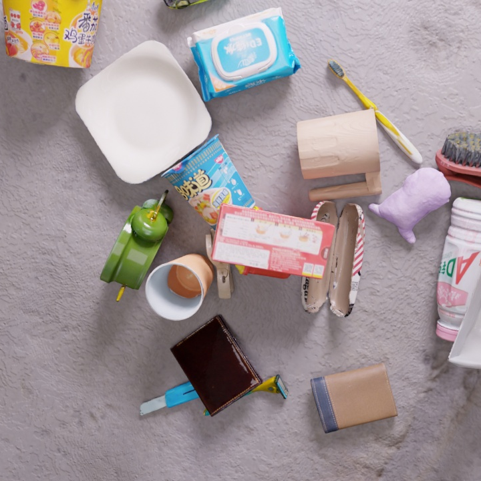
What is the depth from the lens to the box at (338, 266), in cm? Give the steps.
Edges: (352, 203), (337, 316)
True size across the view ~ 16.0 cm
Size in pixels = sqrt((352 - 337)**2 + (316 - 203)**2) = 114 px
Focal length ~ 610 px
Distance = focal length * true size / size in pixels = 610 * 16.0 / 114 = 85.6 cm
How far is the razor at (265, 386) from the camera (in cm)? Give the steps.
Edges: (203, 411), (288, 391)
True size across the view ~ 13.4 cm
Size in pixels = sqrt((288 - 203)**2 + (411 - 391)**2) = 87 px
Distance = focal length * true size / size in pixels = 610 * 13.4 / 87 = 94.0 cm
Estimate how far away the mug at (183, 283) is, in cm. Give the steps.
Edges: (145, 282), (211, 282)
True size across the view ~ 9.3 cm
Size in pixels = 211 - 145 = 66 px
Distance = focal length * true size / size in pixels = 610 * 9.3 / 66 = 86.0 cm
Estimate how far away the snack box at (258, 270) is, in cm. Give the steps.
Edges: (253, 206), (284, 278)
True size across the view ~ 11.0 cm
Size in pixels = sqrt((284 - 253)**2 + (278 - 206)**2) = 78 px
Distance = focal length * true size / size in pixels = 610 * 11.0 / 78 = 86.0 cm
